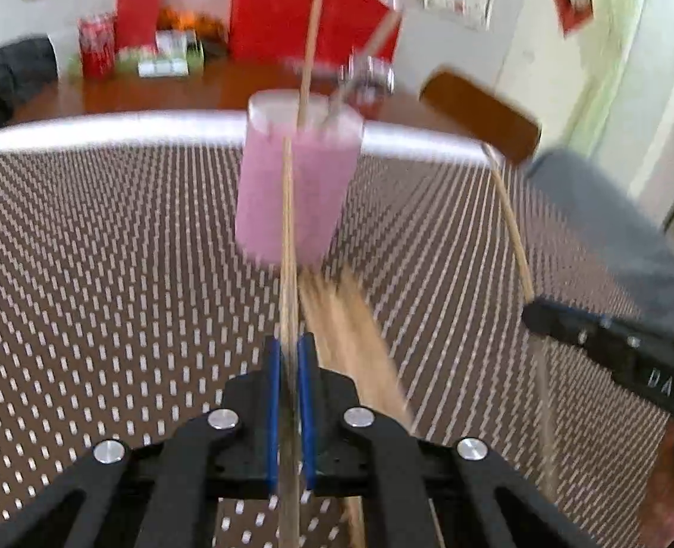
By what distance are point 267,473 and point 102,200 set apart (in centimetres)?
30.2

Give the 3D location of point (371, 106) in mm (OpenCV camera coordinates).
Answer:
(73, -314, 641)

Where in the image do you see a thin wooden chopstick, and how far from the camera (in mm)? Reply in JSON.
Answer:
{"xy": [288, 225], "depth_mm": 151}

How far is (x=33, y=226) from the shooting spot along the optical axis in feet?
0.741

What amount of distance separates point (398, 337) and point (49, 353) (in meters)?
0.232

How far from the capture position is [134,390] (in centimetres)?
17.5

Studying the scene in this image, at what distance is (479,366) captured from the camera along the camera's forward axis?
254 mm

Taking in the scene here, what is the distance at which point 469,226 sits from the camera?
0.392 m

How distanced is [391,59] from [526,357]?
2.719ft

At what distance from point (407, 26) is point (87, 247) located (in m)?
1.119

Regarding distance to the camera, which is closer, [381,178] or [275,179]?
[275,179]

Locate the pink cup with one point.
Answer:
(297,178)

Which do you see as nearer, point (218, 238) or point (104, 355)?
point (104, 355)

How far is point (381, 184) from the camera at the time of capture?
1.338 feet

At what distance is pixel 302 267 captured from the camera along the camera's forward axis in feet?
0.912

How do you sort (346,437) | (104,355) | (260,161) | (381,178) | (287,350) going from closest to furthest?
(346,437)
(287,350)
(104,355)
(260,161)
(381,178)

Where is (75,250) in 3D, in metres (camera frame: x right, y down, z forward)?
(-0.197, -0.016, 0.226)

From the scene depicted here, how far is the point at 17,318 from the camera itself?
17.1 centimetres

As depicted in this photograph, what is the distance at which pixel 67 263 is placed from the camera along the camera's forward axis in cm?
21.7
